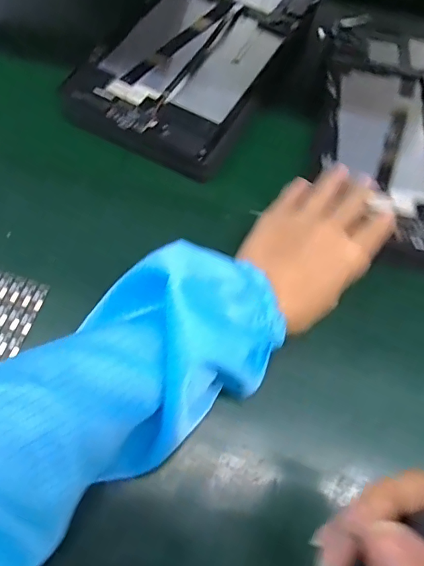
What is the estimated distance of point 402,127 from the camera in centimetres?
42.3

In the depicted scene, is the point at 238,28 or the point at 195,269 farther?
the point at 238,28

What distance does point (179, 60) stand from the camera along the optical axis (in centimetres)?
43.6

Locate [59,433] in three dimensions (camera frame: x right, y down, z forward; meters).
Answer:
(-0.075, 0.074, 0.227)

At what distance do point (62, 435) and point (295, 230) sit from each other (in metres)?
0.192

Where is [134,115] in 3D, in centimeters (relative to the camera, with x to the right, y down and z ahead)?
(-6.8, -14.3, 40.9)

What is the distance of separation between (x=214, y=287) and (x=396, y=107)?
275 millimetres

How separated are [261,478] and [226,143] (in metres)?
0.274

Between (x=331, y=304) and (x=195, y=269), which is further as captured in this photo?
(x=331, y=304)

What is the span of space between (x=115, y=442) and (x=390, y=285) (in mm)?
234

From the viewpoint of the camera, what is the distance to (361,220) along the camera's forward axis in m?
0.356

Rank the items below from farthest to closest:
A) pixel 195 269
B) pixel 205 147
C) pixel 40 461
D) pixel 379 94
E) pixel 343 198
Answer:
1. pixel 379 94
2. pixel 205 147
3. pixel 343 198
4. pixel 195 269
5. pixel 40 461

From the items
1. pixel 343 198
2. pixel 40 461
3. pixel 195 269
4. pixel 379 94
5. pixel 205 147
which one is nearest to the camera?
pixel 40 461

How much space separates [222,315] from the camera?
273 millimetres

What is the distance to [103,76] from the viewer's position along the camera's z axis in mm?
428

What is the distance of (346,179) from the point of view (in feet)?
1.240

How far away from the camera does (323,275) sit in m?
0.313

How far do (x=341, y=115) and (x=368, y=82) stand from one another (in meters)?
0.053

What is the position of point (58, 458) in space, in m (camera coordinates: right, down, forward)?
(-0.075, 0.086, 0.225)

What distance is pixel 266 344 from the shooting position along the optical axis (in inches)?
11.95

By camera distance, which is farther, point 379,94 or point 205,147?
point 379,94

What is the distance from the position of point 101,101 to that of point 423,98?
11.19 inches

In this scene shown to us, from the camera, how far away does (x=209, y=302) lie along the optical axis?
269 mm
